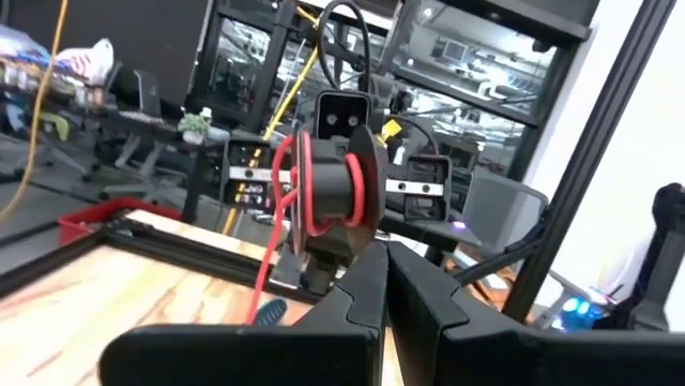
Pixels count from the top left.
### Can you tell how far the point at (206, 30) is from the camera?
The point at (206, 30) is at a depth of 308.8 cm.

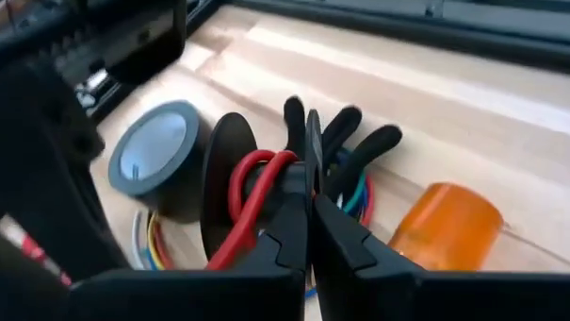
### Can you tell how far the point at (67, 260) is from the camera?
The point at (67, 260) is at a depth of 7.7 cm.

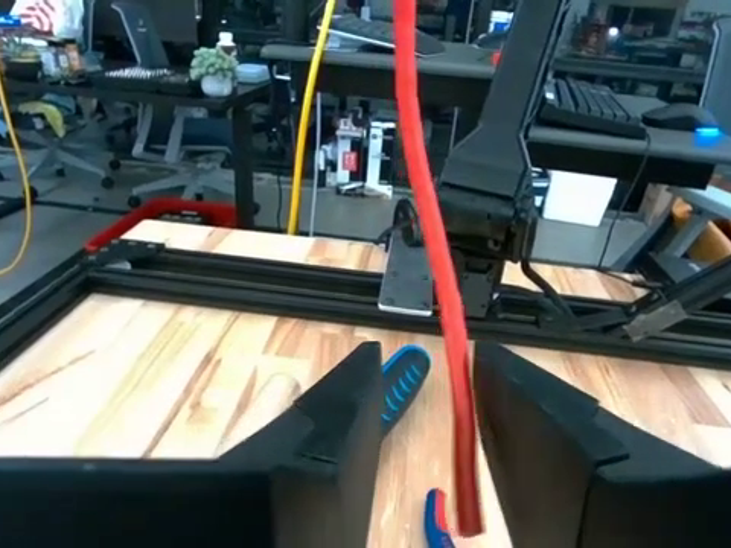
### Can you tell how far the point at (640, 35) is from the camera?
The point at (640, 35) is at a depth of 322.5 cm.

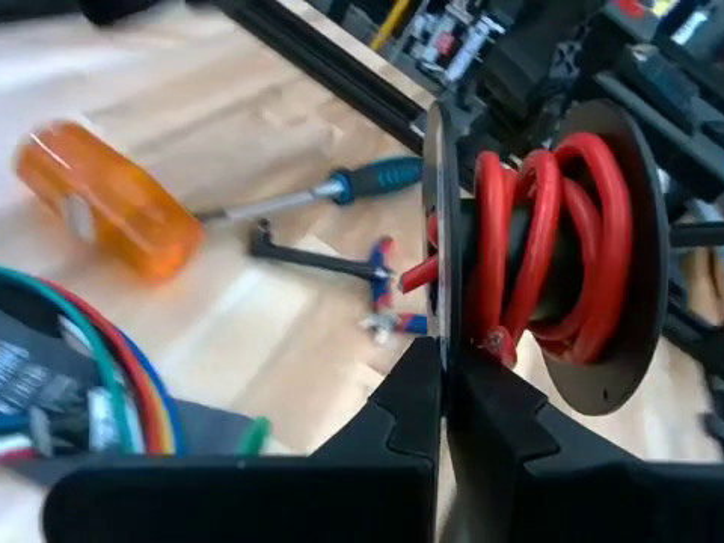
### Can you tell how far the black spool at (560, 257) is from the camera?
The black spool at (560, 257) is at a depth of 10.2 cm.

